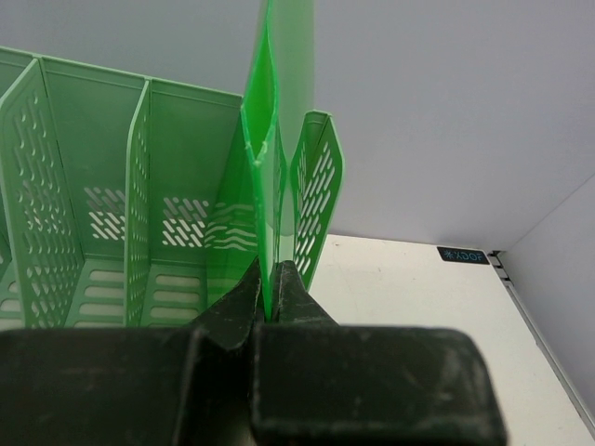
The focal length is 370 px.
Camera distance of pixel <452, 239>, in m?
0.691 metres
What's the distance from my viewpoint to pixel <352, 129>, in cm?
47.8 centimetres
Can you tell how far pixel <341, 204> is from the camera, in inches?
23.0 inches
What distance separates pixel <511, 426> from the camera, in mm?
480 millimetres
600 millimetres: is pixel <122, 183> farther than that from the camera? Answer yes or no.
no
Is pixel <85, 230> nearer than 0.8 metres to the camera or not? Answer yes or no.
yes
